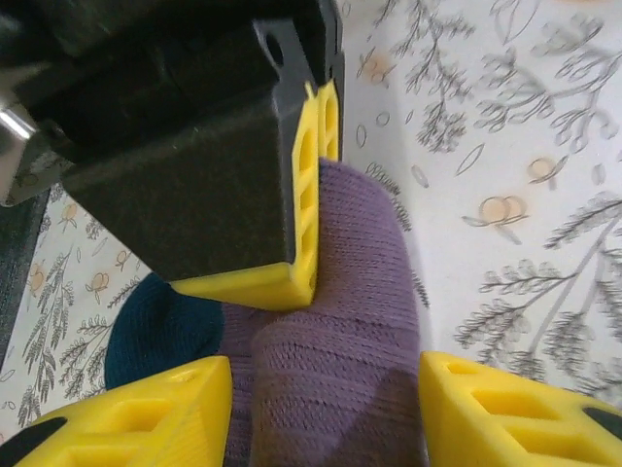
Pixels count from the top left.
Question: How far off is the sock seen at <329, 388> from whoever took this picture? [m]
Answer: Approximately 0.092 m.

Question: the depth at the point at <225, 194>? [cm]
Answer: Approximately 7.4 cm.

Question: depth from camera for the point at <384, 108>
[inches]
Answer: Approximately 6.4 in.

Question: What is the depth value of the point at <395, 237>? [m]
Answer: Approximately 0.111 m.

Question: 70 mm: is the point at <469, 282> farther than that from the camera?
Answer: Yes.

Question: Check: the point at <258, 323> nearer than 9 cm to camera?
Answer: No.

